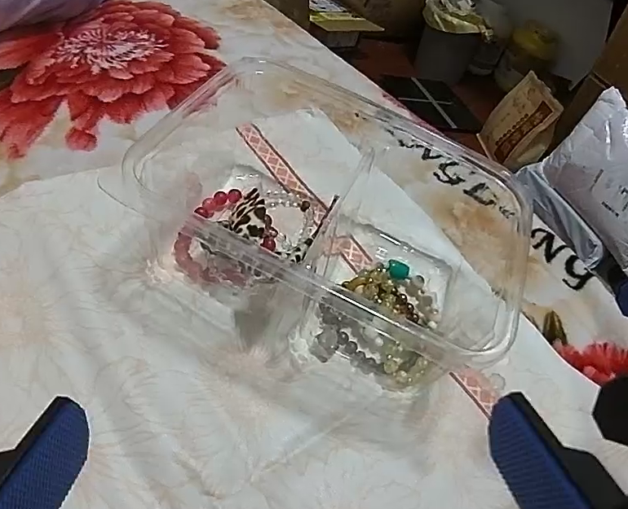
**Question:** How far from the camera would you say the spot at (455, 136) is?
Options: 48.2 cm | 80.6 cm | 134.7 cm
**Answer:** 134.7 cm

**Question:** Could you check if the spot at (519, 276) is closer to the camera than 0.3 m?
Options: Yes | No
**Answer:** No

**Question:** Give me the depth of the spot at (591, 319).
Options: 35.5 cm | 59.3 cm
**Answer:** 35.5 cm

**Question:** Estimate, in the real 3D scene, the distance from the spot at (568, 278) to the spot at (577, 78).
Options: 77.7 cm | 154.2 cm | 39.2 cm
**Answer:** 154.2 cm

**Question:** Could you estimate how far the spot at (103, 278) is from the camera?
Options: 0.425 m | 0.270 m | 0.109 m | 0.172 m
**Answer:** 0.270 m

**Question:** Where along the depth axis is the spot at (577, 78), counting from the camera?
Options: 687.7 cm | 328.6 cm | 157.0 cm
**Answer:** 157.0 cm

